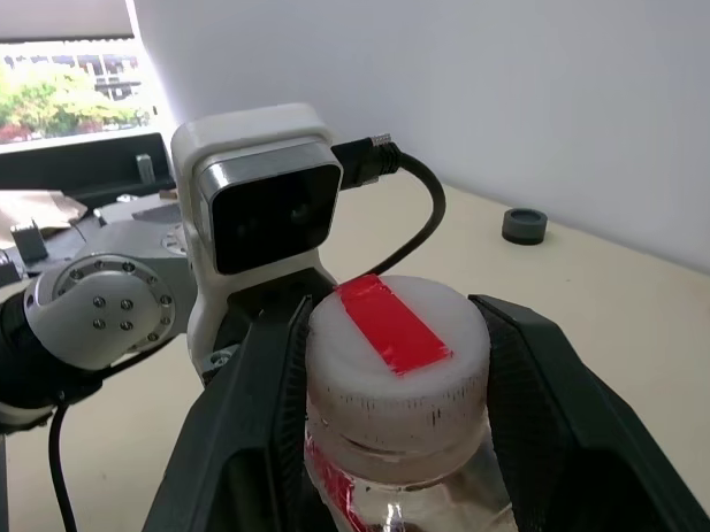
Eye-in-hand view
Prompt: What is the depth value of point (1, 377)? Tell me briefly.
Response: 22.7 cm from the camera.

Prompt: Guess how far the cap near (396, 337) is from the lens. Answer in a sentence.
Response: The cap near (396, 337) sits about 8.6 cm away.

Prompt: Is point (167, 275) or point (269, 130) the nearer one? Answer in a sentence.
Response: It looks like point (269, 130) is nearer.

Prompt: Could you work out the distance between point (291, 279) and point (1, 377)? Tell me briefly.
Response: Straight line: 17.4 cm.

Prompt: Check whether the distance from the camera to point (289, 364) exceeds 4 cm. Write 1 for yes and 0 for no.
Response: 1

Prompt: Check which of point (161, 198) and point (291, 279) is farther from the camera. Answer in a sentence.
Response: I'd go with point (161, 198).

Prompt: Give me the depth of point (205, 195). Tell me briefly.
Response: Depth: 12.3 cm.

